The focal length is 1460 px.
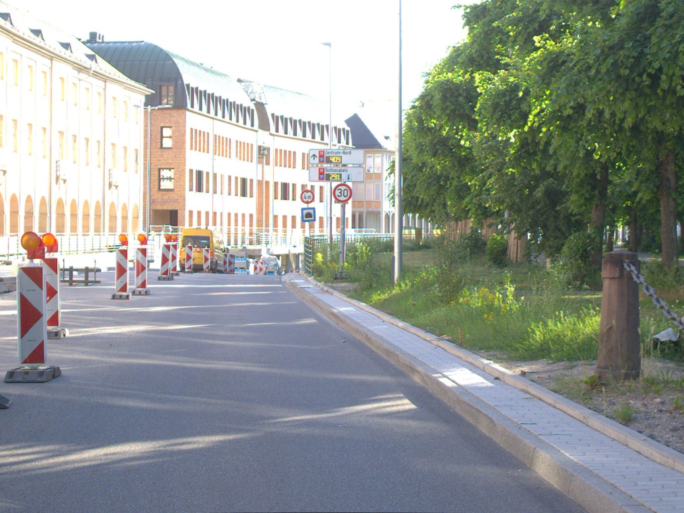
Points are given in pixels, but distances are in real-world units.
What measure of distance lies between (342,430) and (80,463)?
7.62 feet

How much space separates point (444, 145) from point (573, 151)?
70.5ft

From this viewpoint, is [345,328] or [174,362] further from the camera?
[345,328]

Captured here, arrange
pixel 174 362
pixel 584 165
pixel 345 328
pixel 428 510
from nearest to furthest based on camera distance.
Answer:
pixel 428 510, pixel 174 362, pixel 345 328, pixel 584 165

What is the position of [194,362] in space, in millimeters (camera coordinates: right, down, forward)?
(-1751, 1247, 17328)

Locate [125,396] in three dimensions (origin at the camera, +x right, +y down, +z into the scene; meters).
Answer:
(-2.03, 1.31, 13.71)

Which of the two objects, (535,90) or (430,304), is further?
(535,90)

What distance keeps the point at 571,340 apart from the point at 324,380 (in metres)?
2.56

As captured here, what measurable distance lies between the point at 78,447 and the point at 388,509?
321 cm

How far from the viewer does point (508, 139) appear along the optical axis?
4469 cm

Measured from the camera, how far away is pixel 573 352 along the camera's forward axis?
48.0ft

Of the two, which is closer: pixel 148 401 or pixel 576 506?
pixel 576 506

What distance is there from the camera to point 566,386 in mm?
12104

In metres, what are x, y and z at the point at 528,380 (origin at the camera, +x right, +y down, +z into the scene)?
(1.63, 1.08, 12.86)

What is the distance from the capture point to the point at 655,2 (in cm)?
2306

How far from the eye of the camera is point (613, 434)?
389 inches

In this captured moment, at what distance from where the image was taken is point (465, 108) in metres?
50.9

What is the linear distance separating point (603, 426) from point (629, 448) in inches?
30.2

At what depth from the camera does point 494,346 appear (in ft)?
52.5

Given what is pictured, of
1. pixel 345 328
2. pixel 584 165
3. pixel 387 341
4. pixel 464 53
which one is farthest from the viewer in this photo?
pixel 464 53

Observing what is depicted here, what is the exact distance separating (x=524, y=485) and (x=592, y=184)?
2996 centimetres

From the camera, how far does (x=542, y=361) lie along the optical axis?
1477cm

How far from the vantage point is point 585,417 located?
35.1 feet
